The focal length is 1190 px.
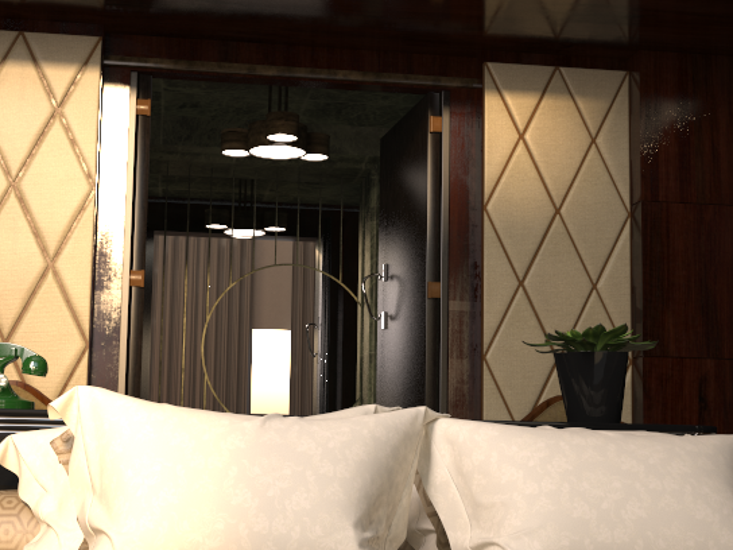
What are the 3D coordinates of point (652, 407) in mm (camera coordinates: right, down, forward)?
(1096, 510, 4606)

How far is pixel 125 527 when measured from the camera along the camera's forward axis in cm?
146

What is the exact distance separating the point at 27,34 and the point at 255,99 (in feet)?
5.09

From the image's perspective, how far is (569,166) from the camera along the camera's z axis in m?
4.78

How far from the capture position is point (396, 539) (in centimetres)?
163

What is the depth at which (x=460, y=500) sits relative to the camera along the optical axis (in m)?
1.66

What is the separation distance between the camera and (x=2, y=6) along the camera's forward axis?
4.40 metres

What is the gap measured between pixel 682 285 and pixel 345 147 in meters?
2.21

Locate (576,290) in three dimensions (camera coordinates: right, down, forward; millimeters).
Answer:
(820, 62, 4714)

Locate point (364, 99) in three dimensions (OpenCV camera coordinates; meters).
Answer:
(-0.01, -0.85, 5.84)

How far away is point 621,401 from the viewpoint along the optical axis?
2431mm

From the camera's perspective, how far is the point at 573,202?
15.6ft

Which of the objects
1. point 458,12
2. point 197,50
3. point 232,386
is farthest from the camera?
point 232,386

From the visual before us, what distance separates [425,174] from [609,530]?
11.3ft

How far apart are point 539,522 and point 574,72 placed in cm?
356

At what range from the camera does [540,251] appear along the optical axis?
4716 millimetres

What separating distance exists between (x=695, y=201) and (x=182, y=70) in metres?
2.08

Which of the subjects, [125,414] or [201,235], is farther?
[201,235]

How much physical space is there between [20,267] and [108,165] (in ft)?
1.77

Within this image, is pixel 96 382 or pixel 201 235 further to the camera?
pixel 201 235

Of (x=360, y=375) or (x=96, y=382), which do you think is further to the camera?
(x=360, y=375)

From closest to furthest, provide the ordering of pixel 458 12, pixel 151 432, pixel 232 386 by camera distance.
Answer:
pixel 151 432 → pixel 458 12 → pixel 232 386

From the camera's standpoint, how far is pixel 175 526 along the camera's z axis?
1.45 metres
